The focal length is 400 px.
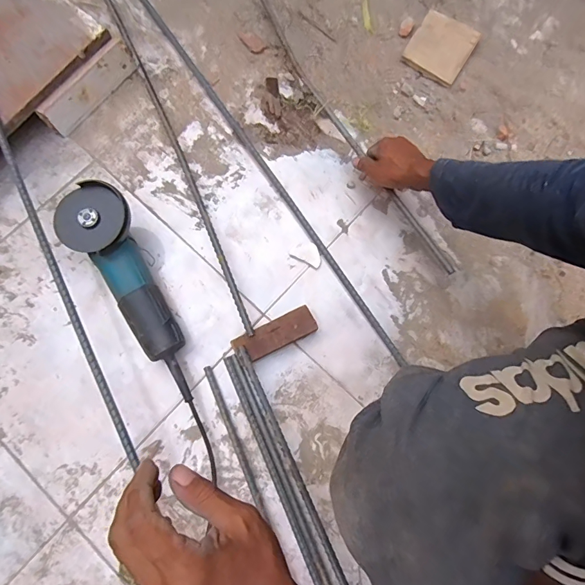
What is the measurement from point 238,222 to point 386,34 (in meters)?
0.464

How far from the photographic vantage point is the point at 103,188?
591mm

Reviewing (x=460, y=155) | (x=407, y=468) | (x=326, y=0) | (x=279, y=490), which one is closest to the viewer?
(x=407, y=468)

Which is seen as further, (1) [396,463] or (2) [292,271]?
(2) [292,271]

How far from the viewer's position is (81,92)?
68.4cm

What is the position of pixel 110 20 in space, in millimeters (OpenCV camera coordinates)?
(-343, -512, 762)

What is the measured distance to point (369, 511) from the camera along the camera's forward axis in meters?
0.247

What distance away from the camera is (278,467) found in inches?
22.97

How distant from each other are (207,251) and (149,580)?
1.616 ft

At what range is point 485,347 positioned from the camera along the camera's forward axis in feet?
2.104

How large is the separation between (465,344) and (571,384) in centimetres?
32.4

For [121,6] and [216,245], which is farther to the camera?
[121,6]

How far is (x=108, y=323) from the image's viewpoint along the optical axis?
2.094ft

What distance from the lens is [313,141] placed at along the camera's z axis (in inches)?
28.09

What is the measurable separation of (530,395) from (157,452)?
0.507 m

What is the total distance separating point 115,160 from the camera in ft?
2.304

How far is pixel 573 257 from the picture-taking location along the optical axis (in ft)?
1.321

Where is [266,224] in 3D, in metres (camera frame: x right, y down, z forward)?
(-0.044, -0.115, 0.679)

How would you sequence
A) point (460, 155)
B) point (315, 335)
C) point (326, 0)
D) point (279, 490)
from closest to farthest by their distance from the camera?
point (279, 490) < point (315, 335) < point (460, 155) < point (326, 0)

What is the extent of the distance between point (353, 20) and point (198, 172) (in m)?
0.421

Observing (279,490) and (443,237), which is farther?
(443,237)

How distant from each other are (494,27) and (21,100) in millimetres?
849

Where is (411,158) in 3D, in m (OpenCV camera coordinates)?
(0.164, -0.184, 0.554)
